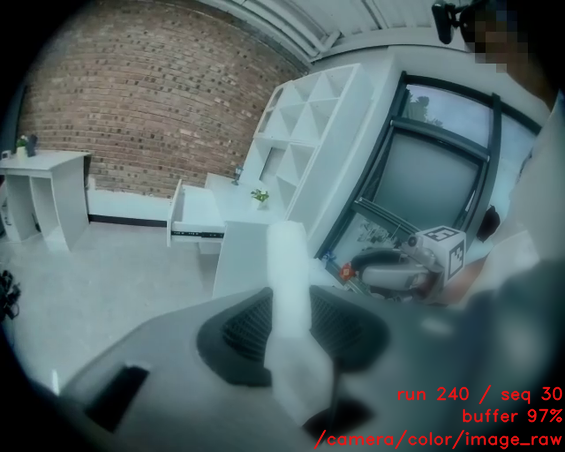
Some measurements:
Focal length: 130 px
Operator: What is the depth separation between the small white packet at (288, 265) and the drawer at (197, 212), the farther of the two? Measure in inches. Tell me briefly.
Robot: Looks like 25.4 inches.
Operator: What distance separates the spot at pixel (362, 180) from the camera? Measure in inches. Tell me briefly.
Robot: Depth: 39.6 inches.
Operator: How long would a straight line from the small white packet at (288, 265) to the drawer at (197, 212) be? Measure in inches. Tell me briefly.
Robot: Roughly 33.8 inches in a straight line.
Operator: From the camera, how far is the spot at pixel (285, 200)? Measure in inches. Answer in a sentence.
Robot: The camera is 43.1 inches from the spot at pixel (285, 200).
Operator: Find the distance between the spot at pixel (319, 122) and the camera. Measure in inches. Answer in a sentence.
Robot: It's about 33.6 inches away.
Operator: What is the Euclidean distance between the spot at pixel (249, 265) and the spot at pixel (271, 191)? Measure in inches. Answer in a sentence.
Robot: I'd say 21.8 inches.
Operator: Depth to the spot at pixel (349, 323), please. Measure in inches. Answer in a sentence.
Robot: It's 2.6 inches away.
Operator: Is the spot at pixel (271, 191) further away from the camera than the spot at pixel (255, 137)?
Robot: No
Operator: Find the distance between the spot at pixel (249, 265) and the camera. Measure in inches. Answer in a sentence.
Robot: The depth is 31.1 inches.
